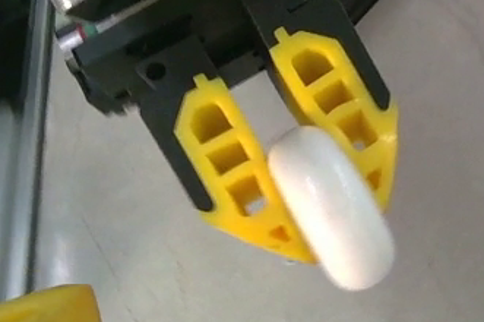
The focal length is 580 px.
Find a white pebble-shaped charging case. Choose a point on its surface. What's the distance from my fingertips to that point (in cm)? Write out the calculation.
Where the fingertips would meet: at (312, 315), depth ≈ 9.3 cm
White pebble-shaped charging case: at (332, 207), depth ≈ 14.4 cm
Forward = object depth - fingertip depth = 14.4 - 9.3 = 5.1 cm
Right of the fingertips ≈ 0.6 cm
Down from the fingertips ≈ -0.8 cm
Total distance = sqrt(forward^2 + right^2 + down^2) = sqrt(5.1^2 + 0.6^2 + (-0.8)^2) = 5.2 cm
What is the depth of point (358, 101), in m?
0.168
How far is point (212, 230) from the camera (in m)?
0.387
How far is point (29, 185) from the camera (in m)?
0.401
